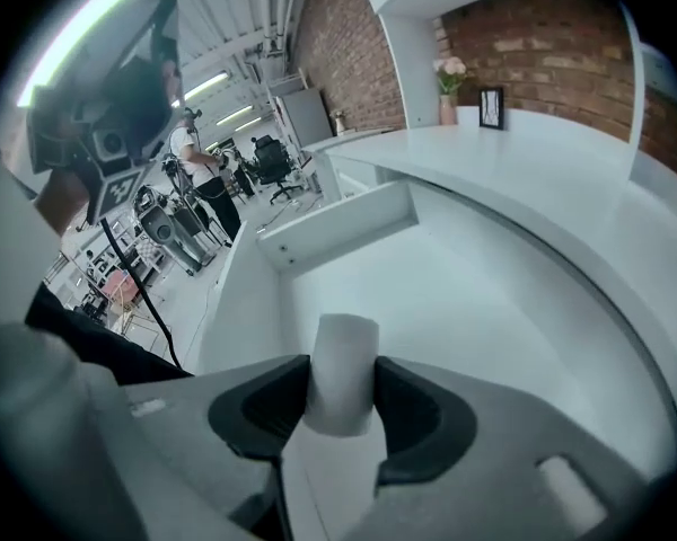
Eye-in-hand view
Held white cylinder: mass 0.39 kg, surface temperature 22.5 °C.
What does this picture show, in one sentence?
It shows a gripper holding a white cylindrical object above an open white drawer in a brick-walled workspace.
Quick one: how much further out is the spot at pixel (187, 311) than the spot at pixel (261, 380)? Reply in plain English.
The range offset of the spot at pixel (187, 311) beyond the spot at pixel (261, 380) is 1402 millimetres.
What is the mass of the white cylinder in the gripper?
The white cylinder's mass is 0.39 kg.
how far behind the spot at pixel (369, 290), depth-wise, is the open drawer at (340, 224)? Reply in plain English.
From the camera, the open drawer at (340, 224) is more distant than the spot at pixel (369, 290) by 61 millimetres.
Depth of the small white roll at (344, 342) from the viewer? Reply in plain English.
From the lens, the small white roll at (344, 342) is about 96 millimetres away.
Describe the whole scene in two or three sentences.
A gripper with dark fingertips holds a small white cylindrical object over an open, empty-looking white drawer. The drawer belongs to a white piece of furniture with a vase of pale flowers and a small dark frame on top, against a brick wall. In the background is a busy workspace with a standing person, an office chair and various equipment under strip lights.
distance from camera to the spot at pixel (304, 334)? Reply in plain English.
In camera coordinates, the spot at pixel (304, 334) has a depth of 204 millimetres.
